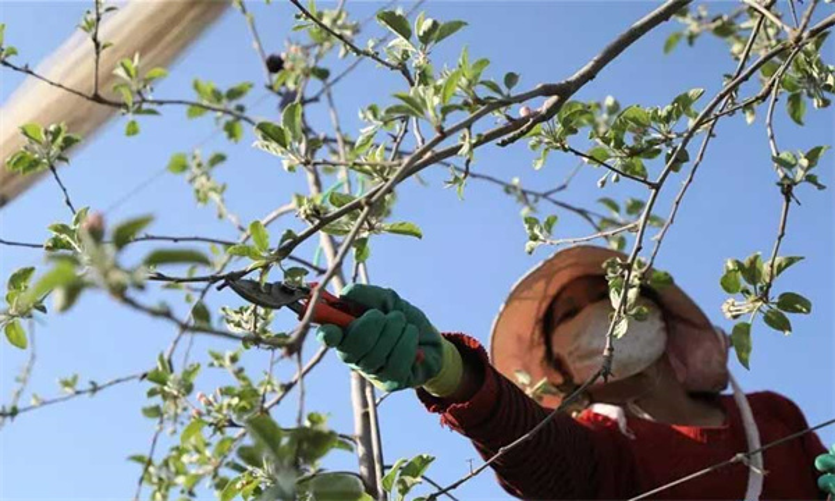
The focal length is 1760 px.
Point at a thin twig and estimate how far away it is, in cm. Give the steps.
Pixel: (703, 144)
Endpoints: (647, 266), (767, 4)
Size in pixels = sqrt((767 - 647)^2 + (266 - 4)^2) = 288 px
Actual size ≈ 33.9 cm
Distance = focal length * actual size / size in pixels = 1760 * 33.9 / 288 = 207.2 cm
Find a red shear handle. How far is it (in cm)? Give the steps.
Pixel: (341, 313)
Endpoints: (308, 299), (423, 355)
Size in pixels = sqrt((423 - 308)^2 + (355 - 299)^2) = 128 px
Actual size ≈ 14.1 cm
Distance = focal length * actual size / size in pixels = 1760 * 14.1 / 128 = 193.9 cm
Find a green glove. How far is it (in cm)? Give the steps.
Pixel: (394, 344)
Endpoints: (319, 326), (458, 380)
Size in pixels = sqrt((458 - 319)^2 + (380 - 326)^2) = 149 px
Actual size ≈ 16.7 cm
Distance = focal length * actual size / size in pixels = 1760 * 16.7 / 149 = 197.3 cm
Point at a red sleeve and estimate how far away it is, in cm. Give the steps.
Pixel: (798, 426)
Endpoints: (775, 393), (825, 496)
Size in pixels = sqrt((825 - 775)^2 + (496 - 393)^2) = 114 px
Actual size ≈ 16.9 cm
Distance = focal length * actual size / size in pixels = 1760 * 16.9 / 114 = 260.9 cm
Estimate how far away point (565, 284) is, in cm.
270.9
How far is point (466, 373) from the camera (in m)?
2.213
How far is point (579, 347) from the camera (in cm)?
263.9
